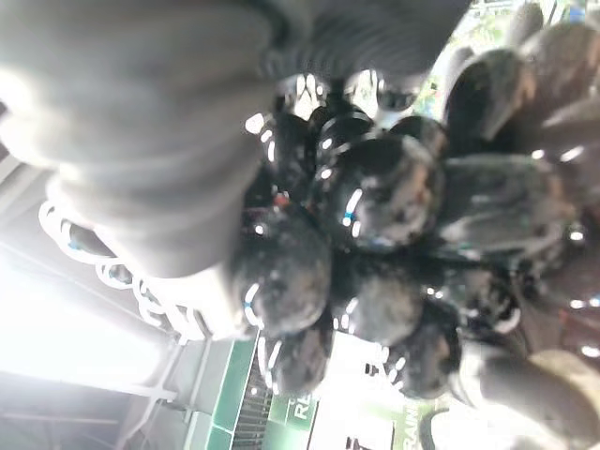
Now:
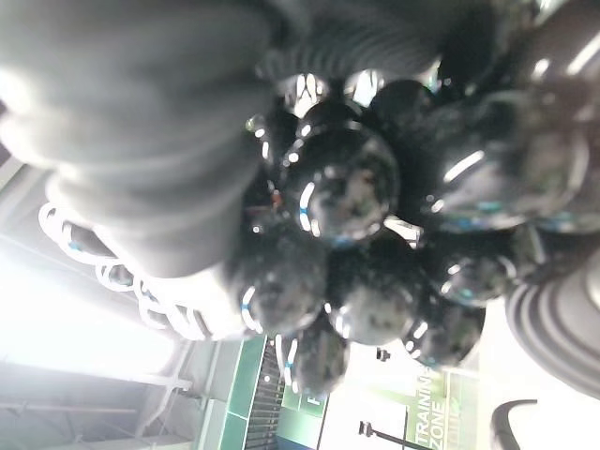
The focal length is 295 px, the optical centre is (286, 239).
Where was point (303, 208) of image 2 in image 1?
moved
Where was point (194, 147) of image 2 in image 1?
on the gripper
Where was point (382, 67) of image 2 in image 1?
on the gripper
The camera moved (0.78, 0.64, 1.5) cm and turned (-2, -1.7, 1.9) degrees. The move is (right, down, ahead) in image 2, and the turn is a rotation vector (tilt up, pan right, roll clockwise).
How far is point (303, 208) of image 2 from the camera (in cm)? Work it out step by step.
In image 1: it moved, so can't triangulate
Depth ≈ 7.0 cm
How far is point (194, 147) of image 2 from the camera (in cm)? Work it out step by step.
In image 1: it moves with the camera, so can't triangulate
Depth ≈ 5.5 cm
